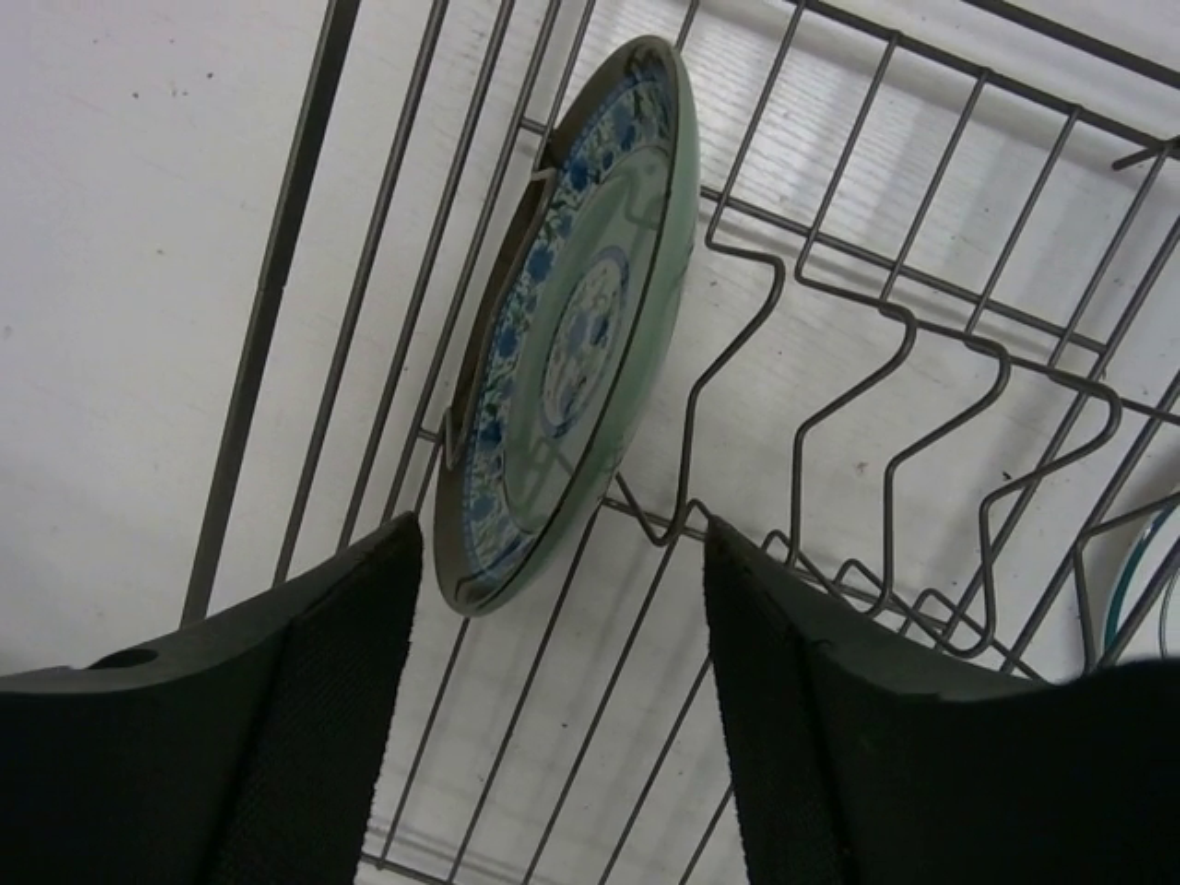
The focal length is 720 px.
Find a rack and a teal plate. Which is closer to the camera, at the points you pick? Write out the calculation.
Rack: at (1042, 354), depth ≈ 25.8 cm
Teal plate: at (640, 152), depth ≈ 17.8 cm
Compare the depths: 17.8 < 25.8
Closer to the camera: teal plate
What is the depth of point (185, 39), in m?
0.25
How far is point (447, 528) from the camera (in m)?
0.23
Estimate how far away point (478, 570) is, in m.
0.19
